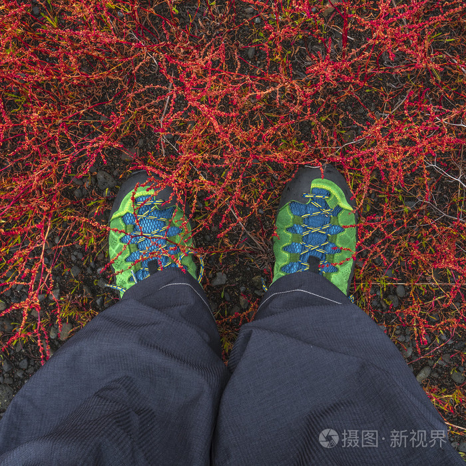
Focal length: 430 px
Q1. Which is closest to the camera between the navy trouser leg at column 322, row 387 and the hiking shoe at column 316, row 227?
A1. navy trouser leg

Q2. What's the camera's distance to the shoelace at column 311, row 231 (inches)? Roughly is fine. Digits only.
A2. 23

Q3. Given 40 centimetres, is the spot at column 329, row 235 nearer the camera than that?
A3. no

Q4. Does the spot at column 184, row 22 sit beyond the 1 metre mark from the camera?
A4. no

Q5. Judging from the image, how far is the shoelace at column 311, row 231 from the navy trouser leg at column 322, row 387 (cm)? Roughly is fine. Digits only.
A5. 23

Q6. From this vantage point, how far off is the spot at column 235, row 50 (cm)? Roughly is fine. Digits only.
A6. 56

